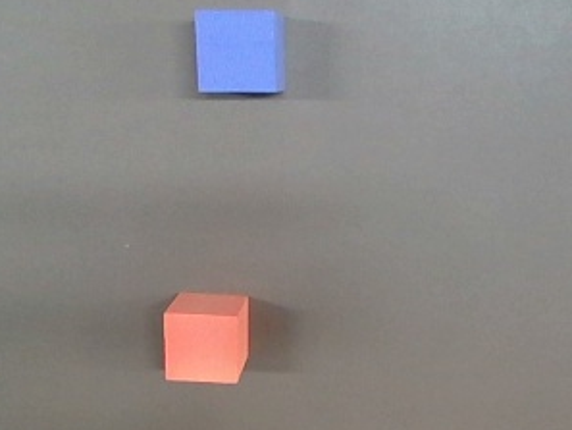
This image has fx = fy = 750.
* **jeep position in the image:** not visible
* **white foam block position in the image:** not in the image
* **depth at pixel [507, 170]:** 63.1 centimeters
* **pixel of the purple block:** [239, 53]
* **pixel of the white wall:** not visible
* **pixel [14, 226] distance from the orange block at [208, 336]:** 21.1 centimeters
